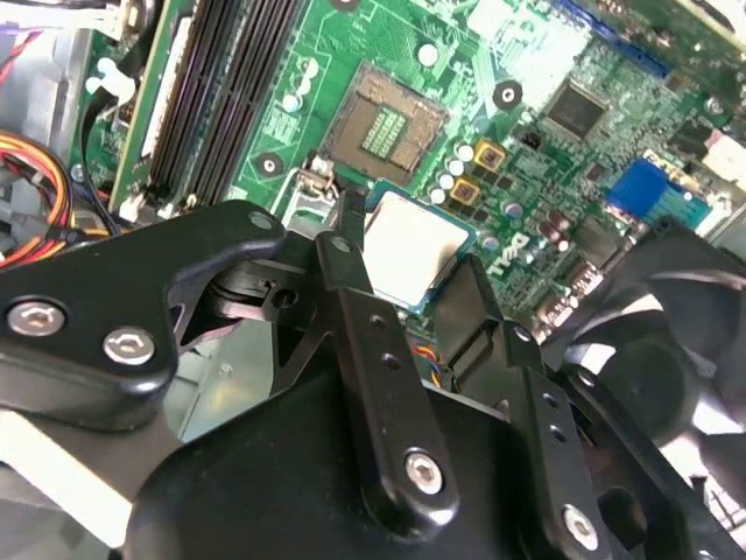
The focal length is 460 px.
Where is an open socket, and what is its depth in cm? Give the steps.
Position in the image: (385, 127)
Edges: (343, 106), (425, 153)
Size in pixels = √((425 - 343)² + (153 - 106)²) = 95 px
Physical size ≈ 4.0 cm
Distance from the camera = focal length · physical size / size in pixels = 460 · 4.0 / 95 = 19.4 cm
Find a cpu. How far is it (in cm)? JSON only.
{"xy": [408, 247], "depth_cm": 14.8}
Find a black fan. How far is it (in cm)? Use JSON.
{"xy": [670, 351], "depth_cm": 13.9}
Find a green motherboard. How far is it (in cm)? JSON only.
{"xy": [548, 175], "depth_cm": 20.9}
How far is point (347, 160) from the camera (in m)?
0.204
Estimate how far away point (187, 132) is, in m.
0.194
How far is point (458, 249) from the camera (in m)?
0.150
